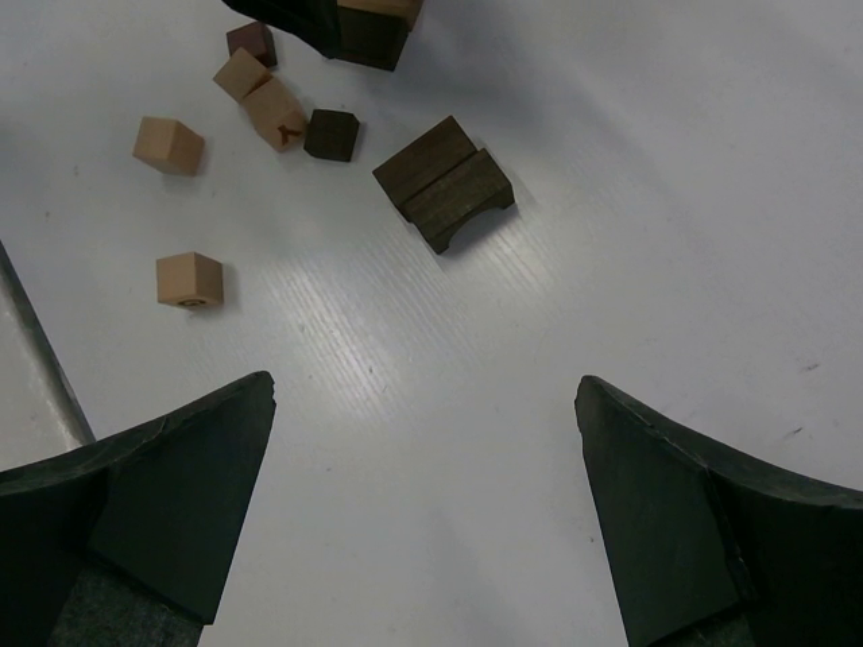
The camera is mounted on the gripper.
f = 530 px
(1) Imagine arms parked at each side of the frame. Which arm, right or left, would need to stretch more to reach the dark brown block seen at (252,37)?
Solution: Right.
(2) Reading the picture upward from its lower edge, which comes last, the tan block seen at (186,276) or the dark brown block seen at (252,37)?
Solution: The dark brown block.
